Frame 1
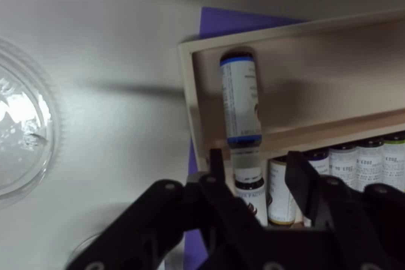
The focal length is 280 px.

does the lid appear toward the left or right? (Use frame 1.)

left

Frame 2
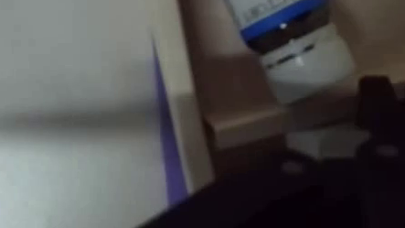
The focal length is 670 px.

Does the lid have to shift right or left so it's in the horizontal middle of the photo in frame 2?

left

